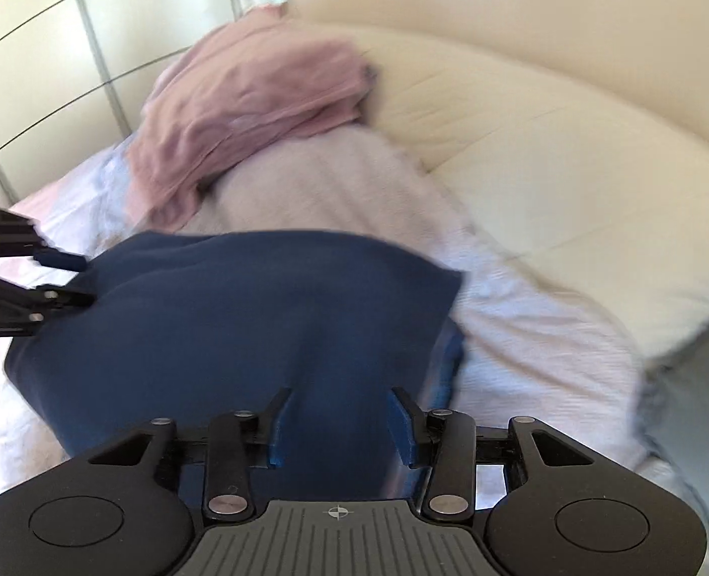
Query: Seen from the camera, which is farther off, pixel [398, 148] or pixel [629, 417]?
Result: Pixel [398, 148], by depth.
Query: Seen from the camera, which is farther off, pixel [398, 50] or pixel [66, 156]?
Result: Pixel [66, 156], by depth.
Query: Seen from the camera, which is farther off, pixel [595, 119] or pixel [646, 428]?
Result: Pixel [595, 119], by depth.
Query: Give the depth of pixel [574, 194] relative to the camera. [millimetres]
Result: Close to 335 mm.
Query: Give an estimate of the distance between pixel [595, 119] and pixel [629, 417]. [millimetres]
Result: About 303 mm apart.
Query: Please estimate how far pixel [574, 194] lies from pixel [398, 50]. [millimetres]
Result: They're about 408 mm apart.
